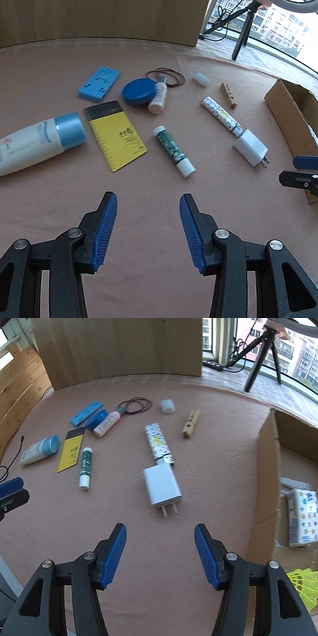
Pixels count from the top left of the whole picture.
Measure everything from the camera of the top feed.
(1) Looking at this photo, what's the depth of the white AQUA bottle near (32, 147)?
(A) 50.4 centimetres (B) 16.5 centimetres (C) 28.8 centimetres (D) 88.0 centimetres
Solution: B
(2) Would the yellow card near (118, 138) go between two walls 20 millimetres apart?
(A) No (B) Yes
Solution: A
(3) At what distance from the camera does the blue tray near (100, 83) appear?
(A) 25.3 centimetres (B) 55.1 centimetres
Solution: A
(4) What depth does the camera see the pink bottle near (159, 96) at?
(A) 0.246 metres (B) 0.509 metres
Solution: A
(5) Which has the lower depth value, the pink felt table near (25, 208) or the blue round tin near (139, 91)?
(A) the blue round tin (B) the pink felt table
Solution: B
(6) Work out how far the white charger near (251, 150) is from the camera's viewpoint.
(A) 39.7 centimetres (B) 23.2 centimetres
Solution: B
